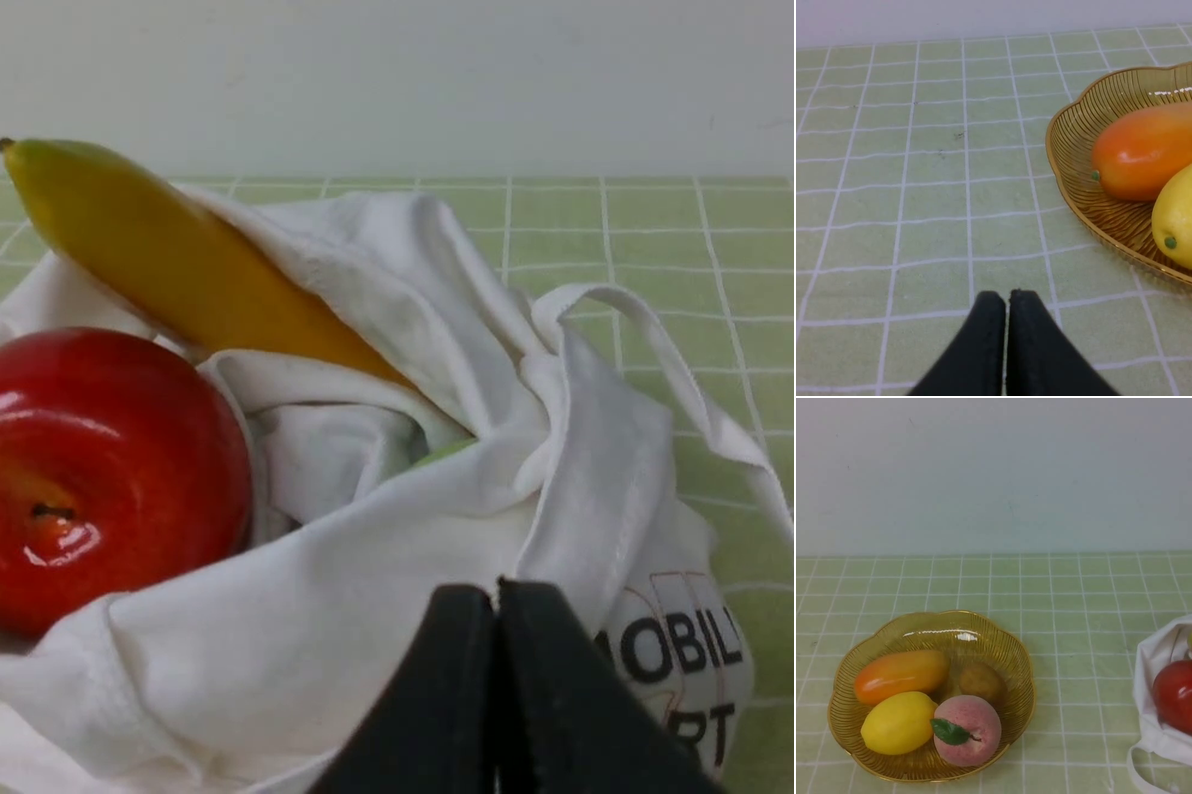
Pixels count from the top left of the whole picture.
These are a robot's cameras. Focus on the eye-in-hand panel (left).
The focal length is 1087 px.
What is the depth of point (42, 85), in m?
0.528
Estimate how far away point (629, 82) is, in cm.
51.6
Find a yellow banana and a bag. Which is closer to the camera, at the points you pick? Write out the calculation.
Yellow banana: pixel (185, 260), depth: about 28.3 cm
Bag: pixel (342, 615), depth: about 23.0 cm
Comparison: 23.0 < 28.3
Answer: bag
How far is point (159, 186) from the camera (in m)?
0.275
